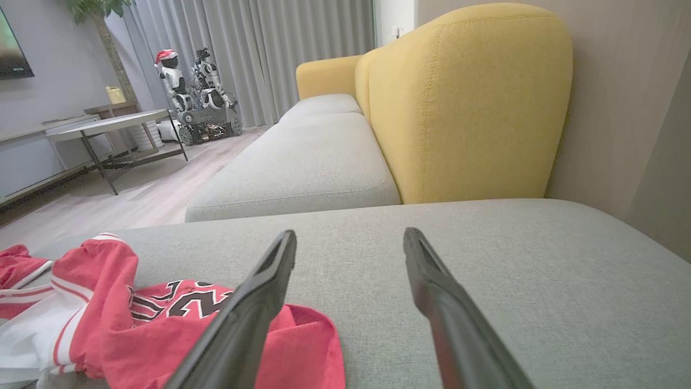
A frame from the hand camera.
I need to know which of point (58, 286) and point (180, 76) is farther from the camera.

Comparing how far point (58, 286) and point (180, 76) are from the camera, the farther is point (180, 76).

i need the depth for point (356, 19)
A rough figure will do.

The camera's distance to point (356, 19) comes out to 3.2 meters.

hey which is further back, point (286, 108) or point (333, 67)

Of point (286, 108) and point (333, 67), the one with the larger depth is point (286, 108).

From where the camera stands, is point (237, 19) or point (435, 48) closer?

Of point (237, 19) and point (435, 48), the lower depth value goes to point (435, 48).

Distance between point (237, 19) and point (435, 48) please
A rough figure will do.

The segment joining point (237, 19) and point (435, 48) has a length of 3.7 meters.

